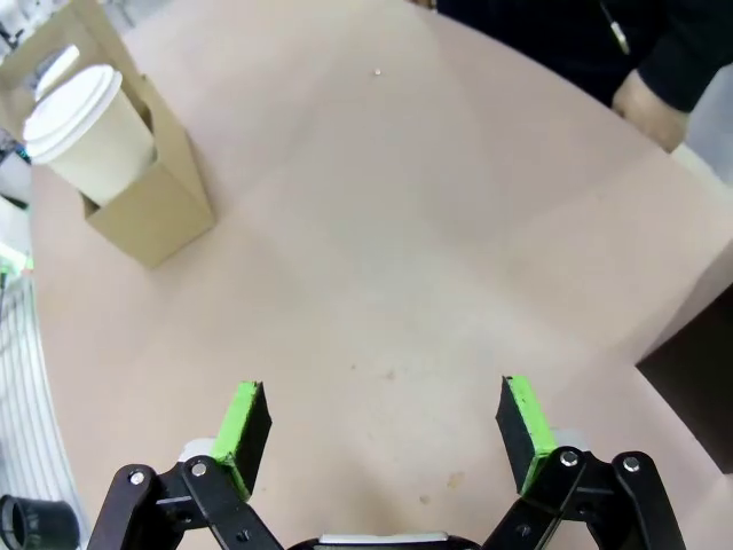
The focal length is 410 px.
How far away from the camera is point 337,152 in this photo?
364mm

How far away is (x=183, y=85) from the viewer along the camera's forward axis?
0.492 metres

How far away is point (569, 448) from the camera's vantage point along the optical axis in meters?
0.094

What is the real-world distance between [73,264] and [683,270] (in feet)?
1.944

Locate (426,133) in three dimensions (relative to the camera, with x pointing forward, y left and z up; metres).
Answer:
(0.351, -0.053, 0.133)

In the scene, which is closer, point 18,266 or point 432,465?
point 432,465

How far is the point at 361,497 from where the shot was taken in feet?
0.790

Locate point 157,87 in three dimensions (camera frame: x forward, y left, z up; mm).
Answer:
(513, 307, 289)

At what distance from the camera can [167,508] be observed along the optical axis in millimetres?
84

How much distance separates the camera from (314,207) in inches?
13.48

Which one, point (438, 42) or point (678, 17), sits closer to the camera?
point (678, 17)

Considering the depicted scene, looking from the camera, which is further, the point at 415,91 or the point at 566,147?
the point at 415,91

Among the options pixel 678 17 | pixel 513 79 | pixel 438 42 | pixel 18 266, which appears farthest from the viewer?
pixel 18 266

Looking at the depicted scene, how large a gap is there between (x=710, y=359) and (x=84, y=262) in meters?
0.548

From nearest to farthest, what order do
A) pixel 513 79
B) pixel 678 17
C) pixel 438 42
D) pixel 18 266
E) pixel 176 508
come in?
pixel 176 508, pixel 678 17, pixel 513 79, pixel 438 42, pixel 18 266

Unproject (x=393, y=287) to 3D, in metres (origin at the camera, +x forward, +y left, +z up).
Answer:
(0.297, -0.019, -0.002)

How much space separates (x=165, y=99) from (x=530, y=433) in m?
0.584

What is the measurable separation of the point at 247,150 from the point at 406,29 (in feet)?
0.784

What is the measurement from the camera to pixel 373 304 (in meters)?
0.294

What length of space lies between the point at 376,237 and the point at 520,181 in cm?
12.4

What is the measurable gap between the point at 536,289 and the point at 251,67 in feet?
1.411

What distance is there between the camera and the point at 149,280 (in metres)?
0.355

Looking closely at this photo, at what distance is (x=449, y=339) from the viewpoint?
27.2 cm
